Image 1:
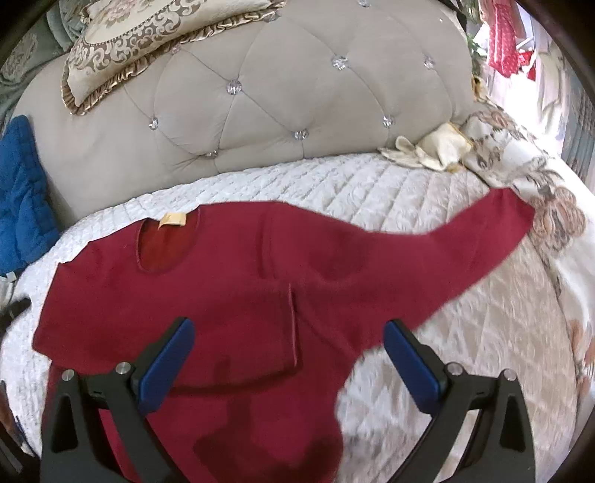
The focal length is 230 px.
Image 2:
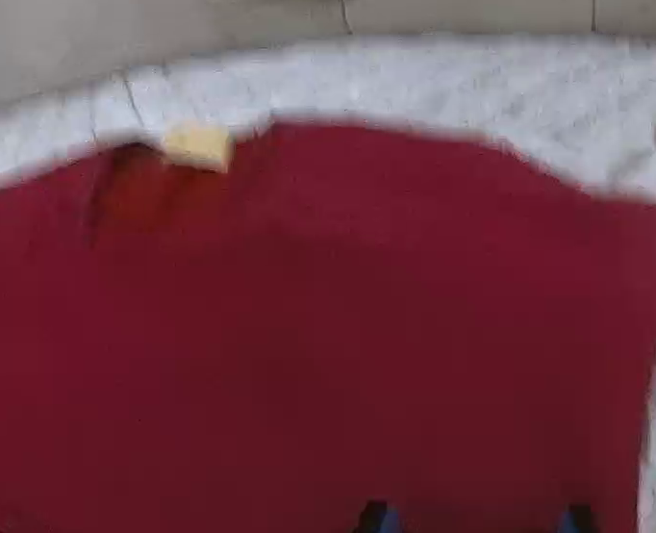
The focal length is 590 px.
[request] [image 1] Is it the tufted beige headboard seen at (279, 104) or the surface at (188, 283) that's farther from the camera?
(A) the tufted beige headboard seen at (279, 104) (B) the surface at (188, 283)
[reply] (A)
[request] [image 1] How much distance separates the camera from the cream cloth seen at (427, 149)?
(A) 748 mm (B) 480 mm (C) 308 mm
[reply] (C)
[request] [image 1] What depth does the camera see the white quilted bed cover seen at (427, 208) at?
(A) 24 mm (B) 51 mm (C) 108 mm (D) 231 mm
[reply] (D)
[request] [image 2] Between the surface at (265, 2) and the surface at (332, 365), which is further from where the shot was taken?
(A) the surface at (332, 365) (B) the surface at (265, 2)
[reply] (B)
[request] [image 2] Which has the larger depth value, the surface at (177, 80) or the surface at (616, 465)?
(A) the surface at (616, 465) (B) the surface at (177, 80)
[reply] (B)
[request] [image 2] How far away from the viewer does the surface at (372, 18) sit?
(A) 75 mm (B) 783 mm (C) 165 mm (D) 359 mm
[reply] (D)
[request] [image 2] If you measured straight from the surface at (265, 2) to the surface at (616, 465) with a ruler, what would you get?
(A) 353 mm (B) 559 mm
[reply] (A)
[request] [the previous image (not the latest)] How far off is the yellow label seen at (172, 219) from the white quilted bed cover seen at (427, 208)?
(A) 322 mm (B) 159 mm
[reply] (A)
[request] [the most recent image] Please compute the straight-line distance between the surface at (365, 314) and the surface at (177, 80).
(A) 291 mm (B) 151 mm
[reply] (A)
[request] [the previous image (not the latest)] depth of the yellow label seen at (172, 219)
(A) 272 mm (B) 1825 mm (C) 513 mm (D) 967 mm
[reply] (A)
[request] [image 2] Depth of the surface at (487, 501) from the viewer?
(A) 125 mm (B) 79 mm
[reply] (A)
